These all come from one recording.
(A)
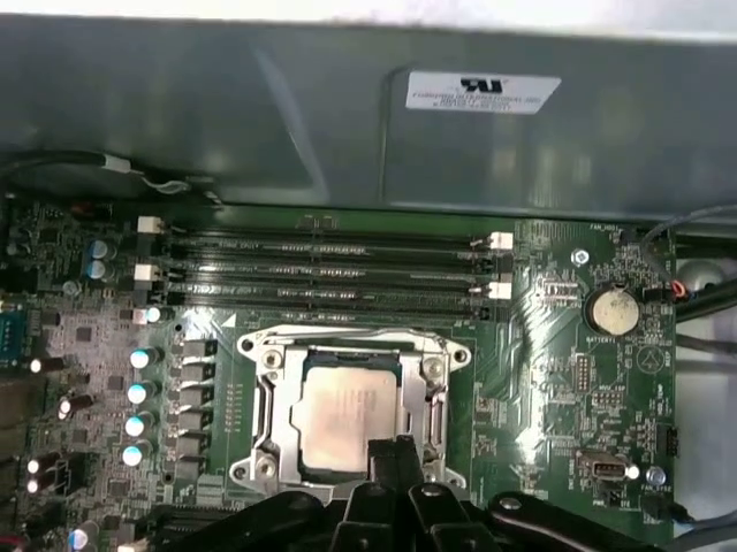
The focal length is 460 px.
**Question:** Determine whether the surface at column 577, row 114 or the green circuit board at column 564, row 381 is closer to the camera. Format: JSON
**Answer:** {"estimate": "surface at column 577, row 114"}

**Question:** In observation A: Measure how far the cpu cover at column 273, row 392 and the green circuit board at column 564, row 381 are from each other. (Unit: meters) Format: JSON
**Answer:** {"estimate_m": 0.128}

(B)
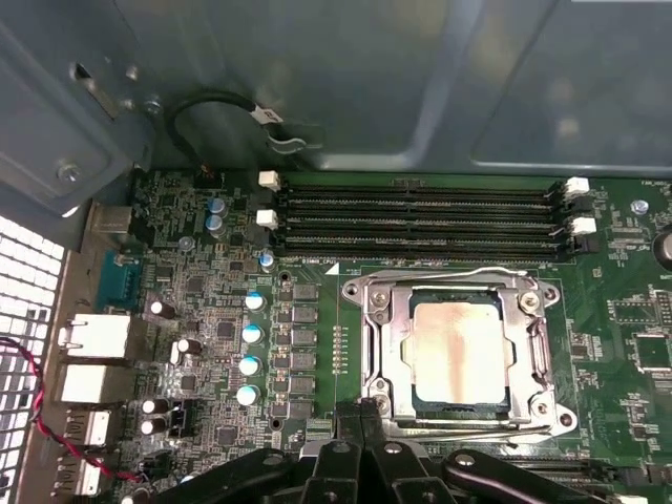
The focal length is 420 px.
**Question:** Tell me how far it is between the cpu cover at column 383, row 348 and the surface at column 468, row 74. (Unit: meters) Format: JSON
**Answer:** {"estimate_m": 0.115}

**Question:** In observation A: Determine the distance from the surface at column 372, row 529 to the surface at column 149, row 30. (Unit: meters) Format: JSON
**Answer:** {"estimate_m": 0.104}

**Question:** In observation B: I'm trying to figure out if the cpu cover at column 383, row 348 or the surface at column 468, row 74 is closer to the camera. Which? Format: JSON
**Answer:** {"estimate": "surface at column 468, row 74"}

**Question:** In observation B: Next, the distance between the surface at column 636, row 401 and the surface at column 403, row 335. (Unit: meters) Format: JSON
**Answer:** {"estimate_m": 0.108}

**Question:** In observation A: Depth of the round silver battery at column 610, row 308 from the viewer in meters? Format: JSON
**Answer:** {"estimate_m": 0.197}

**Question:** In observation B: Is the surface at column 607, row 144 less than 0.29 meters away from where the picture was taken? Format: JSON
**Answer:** {"estimate": true}

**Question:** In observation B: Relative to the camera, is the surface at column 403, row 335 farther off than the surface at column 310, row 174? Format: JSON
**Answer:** {"estimate": false}

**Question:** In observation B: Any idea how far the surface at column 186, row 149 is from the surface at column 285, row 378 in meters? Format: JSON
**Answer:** {"estimate_m": 0.112}

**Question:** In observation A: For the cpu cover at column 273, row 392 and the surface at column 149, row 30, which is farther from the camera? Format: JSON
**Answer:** {"estimate": "cpu cover at column 273, row 392"}

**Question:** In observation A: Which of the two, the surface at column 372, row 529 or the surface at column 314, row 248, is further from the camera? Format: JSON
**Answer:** {"estimate": "surface at column 314, row 248"}

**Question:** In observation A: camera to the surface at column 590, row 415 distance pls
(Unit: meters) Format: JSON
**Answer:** {"estimate_m": 0.200}

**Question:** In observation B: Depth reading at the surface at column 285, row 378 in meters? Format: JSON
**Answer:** {"estimate_m": 0.185}

